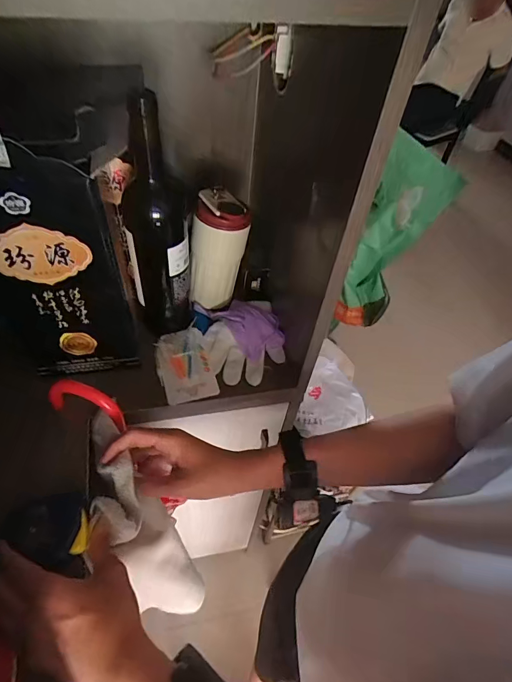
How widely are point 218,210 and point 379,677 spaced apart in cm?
50.0

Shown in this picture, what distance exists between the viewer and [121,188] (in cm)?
47.1

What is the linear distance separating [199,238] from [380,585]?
0.445m

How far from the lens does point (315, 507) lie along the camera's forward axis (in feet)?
1.384

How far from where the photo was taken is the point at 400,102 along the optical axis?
0.938 feet

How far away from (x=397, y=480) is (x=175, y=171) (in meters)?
0.526

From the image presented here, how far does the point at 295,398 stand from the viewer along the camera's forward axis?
0.537 meters

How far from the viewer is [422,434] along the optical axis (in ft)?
1.287

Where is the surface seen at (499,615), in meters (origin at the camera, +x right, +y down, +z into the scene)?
(0.148, 0.168, 0.229)

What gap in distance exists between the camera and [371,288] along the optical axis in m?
0.424

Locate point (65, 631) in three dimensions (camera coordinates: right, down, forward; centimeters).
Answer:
(-15.4, 23.6, 28.9)

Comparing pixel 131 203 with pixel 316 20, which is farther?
pixel 131 203

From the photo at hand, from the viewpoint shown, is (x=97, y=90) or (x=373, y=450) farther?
(x=97, y=90)

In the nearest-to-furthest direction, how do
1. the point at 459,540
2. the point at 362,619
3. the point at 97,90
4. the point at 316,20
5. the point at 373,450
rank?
the point at 316,20 < the point at 459,540 < the point at 362,619 < the point at 373,450 < the point at 97,90

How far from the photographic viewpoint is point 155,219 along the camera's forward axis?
435 millimetres

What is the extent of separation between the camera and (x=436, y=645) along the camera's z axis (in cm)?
25.7

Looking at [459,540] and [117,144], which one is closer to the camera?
[459,540]

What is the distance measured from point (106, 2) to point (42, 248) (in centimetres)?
22.0

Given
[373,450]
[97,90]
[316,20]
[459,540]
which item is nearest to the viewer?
[316,20]

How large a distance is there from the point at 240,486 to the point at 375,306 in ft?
0.802

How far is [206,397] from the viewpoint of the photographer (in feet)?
1.653

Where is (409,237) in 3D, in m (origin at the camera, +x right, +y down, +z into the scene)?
(0.135, -0.089, 0.355)

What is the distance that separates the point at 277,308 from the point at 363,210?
0.976 feet
